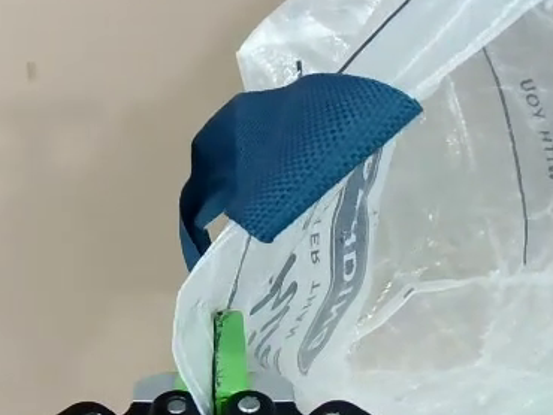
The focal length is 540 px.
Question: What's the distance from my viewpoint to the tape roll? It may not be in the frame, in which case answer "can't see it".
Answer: can't see it

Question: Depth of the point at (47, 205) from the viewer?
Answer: approximately 36.4 cm

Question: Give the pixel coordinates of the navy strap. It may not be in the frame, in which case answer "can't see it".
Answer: (296, 150)

